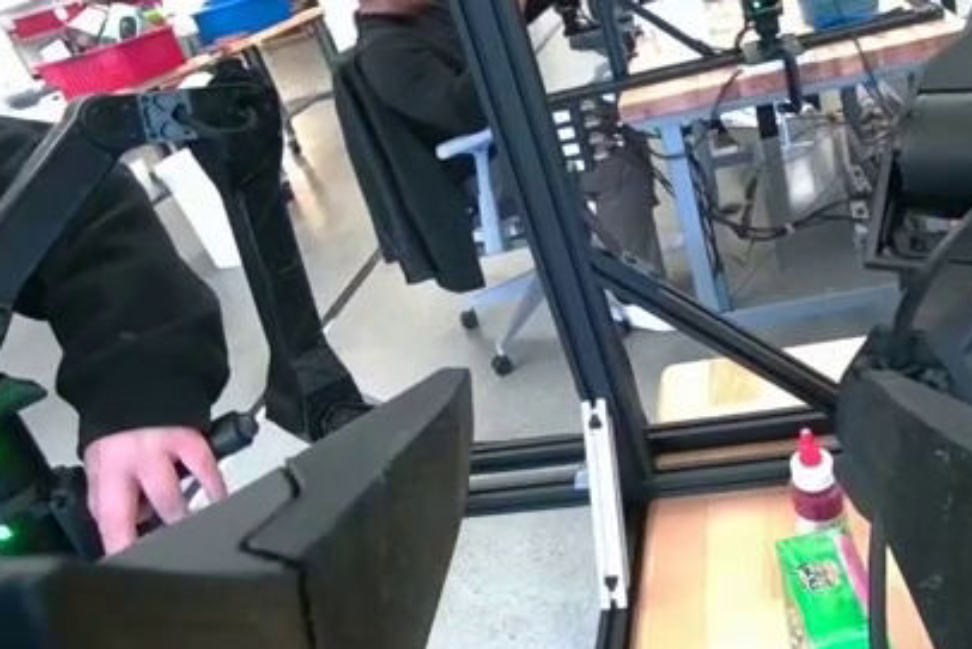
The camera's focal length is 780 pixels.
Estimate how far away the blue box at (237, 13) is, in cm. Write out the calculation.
Real span ≈ 53.6 cm
Opposite edges: (198, 24), (288, 0)
Span in pixels = sqrt((288 - 198)^2 + (24 - 0)^2) = 93 px
Distance from the camera = focal length * real span / span in pixels = 780 * 53.6 / 93 = 449.5 cm
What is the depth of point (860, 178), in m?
2.411
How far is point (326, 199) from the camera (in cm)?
470.7
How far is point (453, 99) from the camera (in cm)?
203.7
